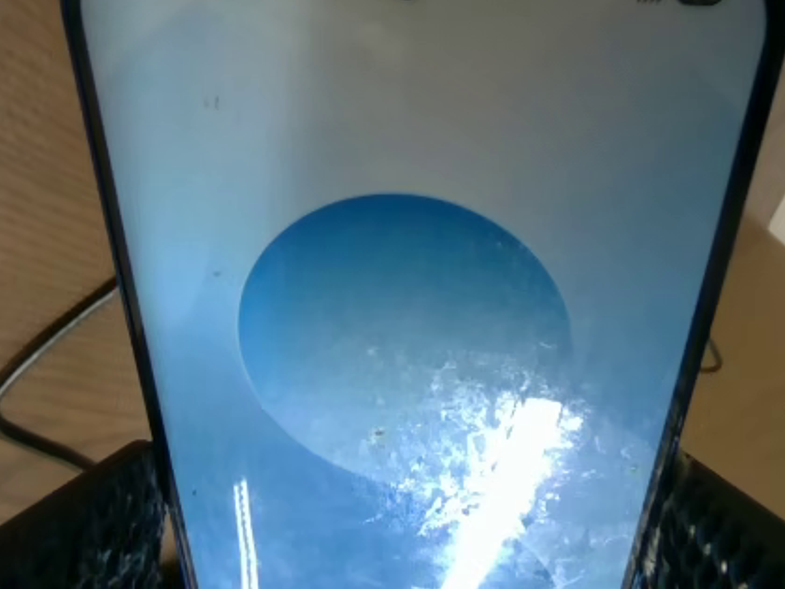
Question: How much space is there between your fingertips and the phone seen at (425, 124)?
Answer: 0.058 m

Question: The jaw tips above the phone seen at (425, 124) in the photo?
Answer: no

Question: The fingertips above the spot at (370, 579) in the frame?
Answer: yes

